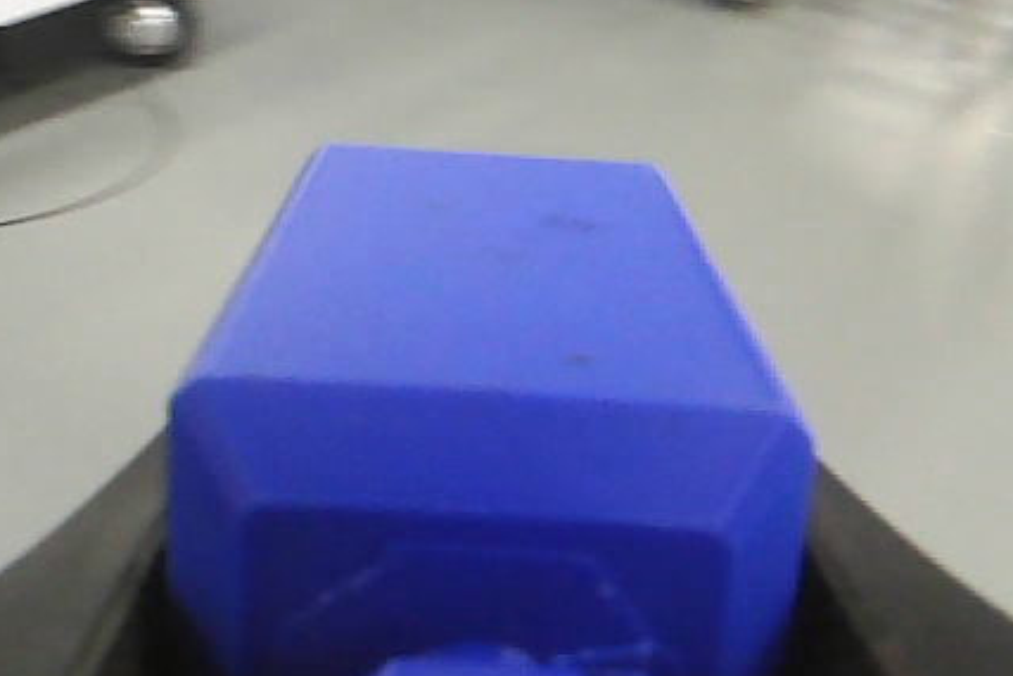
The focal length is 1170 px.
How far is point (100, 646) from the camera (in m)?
0.076
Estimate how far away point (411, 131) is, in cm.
231.9
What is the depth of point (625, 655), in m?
0.083
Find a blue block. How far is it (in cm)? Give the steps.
Pixel: (485, 411)
Edges: (171, 460), (809, 479)
Size in the image = √((809 - 171)² + (479 - 460)²) = 638 px
True size ≈ 4.7 cm
Depth = focal length · true size / size in the image = 1170 · 4.7 / 638 = 8.6 cm
